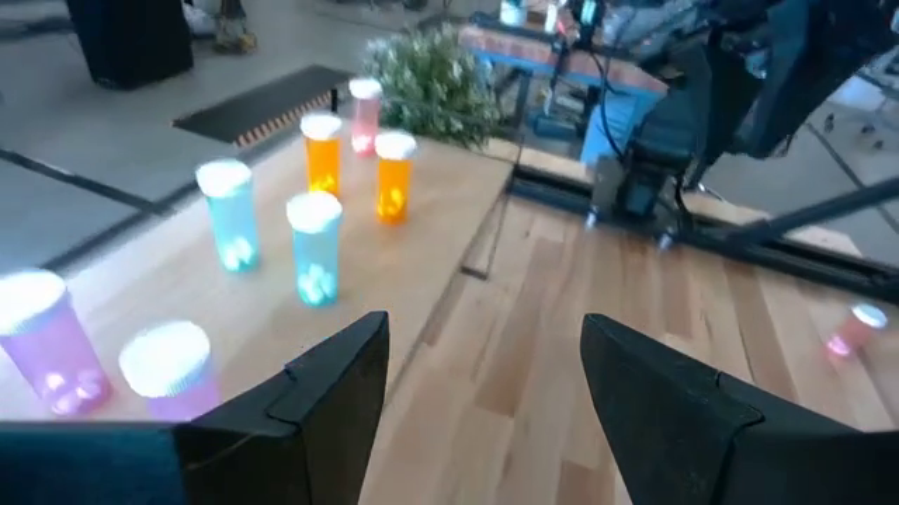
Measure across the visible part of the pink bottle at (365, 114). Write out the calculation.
Real span ≈ 6.8 cm
Opposite edges: (365, 77), (365, 155)
Span in the image = 155 - 77 = 78 px
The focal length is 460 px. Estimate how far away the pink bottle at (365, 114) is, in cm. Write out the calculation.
Distance from the camera = focal length · real span / span in the image = 460 · 6.8 / 78 = 40.1 cm
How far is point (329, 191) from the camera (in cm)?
34.8
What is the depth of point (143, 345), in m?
0.16
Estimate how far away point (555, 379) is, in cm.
43.5
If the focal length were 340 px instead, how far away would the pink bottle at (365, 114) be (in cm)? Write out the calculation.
Distance from the camera = focal length · real span / span in the image = 340 · 6.8 / 78 = 29.6 cm
